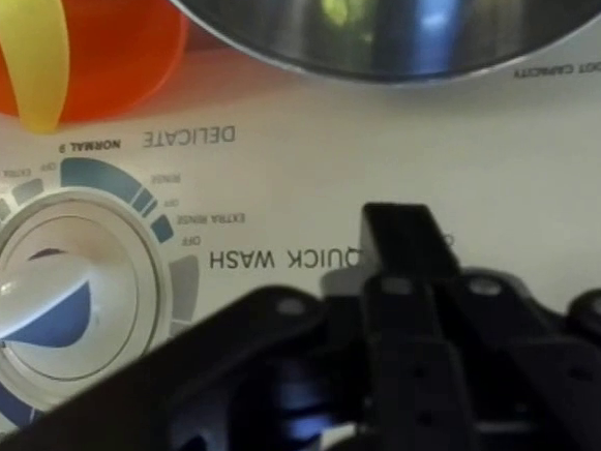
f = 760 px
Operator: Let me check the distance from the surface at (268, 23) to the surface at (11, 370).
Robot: The distance from the surface at (268, 23) to the surface at (11, 370) is 14.7 cm.
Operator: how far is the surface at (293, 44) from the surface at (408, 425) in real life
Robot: A string stretched from the surface at (408, 425) to the surface at (293, 44) would measure 12.7 cm.
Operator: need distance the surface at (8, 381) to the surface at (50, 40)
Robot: The 3D distance between the surface at (8, 381) and the surface at (50, 40) comes to 11.5 cm.
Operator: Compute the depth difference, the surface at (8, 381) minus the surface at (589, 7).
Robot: Compared with the surface at (589, 7), the surface at (8, 381) is farther from the lens by 8.1 cm.
